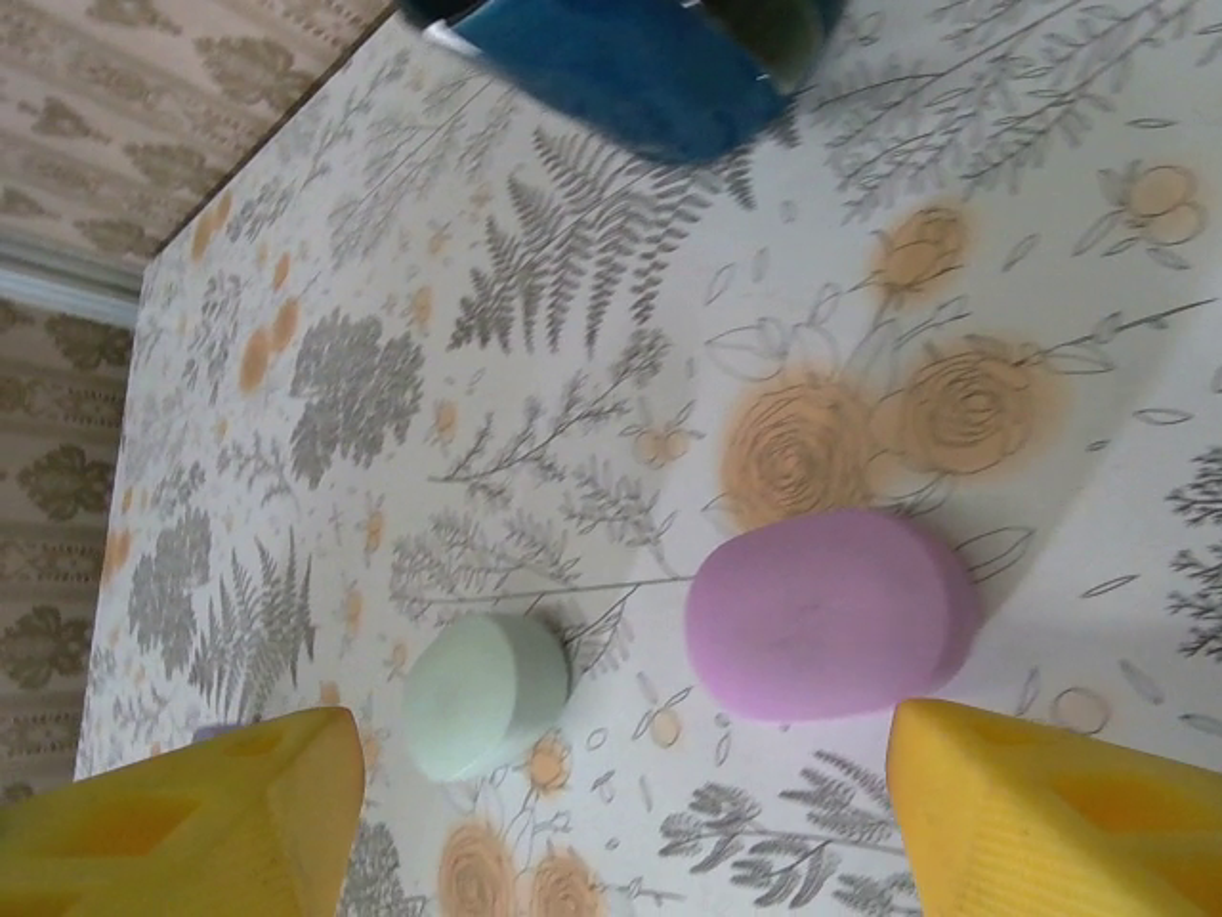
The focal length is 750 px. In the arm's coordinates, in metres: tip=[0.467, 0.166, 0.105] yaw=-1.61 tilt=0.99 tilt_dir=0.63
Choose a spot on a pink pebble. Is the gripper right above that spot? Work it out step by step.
Pink pebble: at (842, 612)
Where the gripper would land: (858, 715)
Error right in the image ≈ -0.001 m
Error up in the image ≈ 0.019 m
Image right, in the arm's axes = (cos(yaw), sin(yaw)) = (cos(-1.61), sin(-1.61)) = (-0.039, -0.999)
Image up, in the arm's axes = (-sin(yaw), cos(yaw)) = (0.999, -0.039)
Move = error right × image right + error up × image up = -0.001 × (-0.039, -0.999) + 0.019 × (0.999, -0.039) = (0.019, 0.000) m
Target = tip + move = (0.467, 0.166) + (0.019, 0.000) = (0.486, 0.166) m
Distance to move = √(0.019² + 0.000²) = 0.019 m
Lined up (within 0.02 m)? 0.019 < 0.02, so yes
